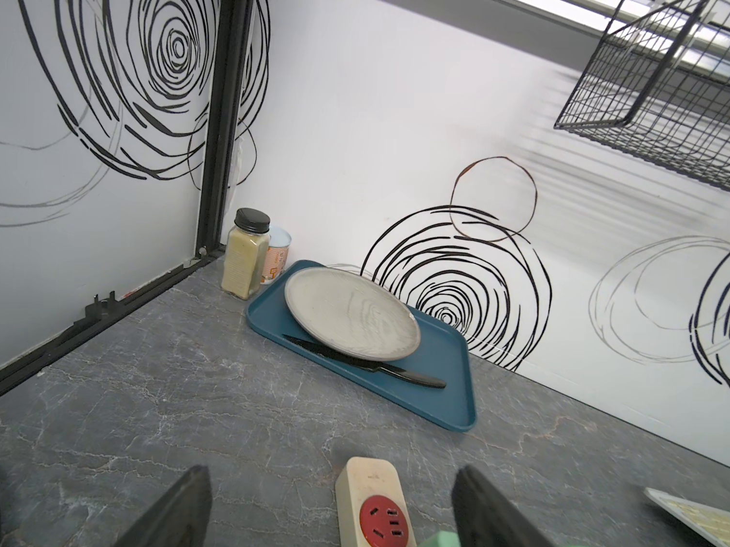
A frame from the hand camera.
Relative to the gripper, is the plate at x=344, y=310 on the right or the left in this photo? right
So, is the jar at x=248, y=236 currently left of my fingers? Reply YES or NO. YES.
Looking at this image, if the gripper moves 20 cm forward, will the fingertips travel beyond the plate at x=344, y=310? Reply YES or NO. NO.
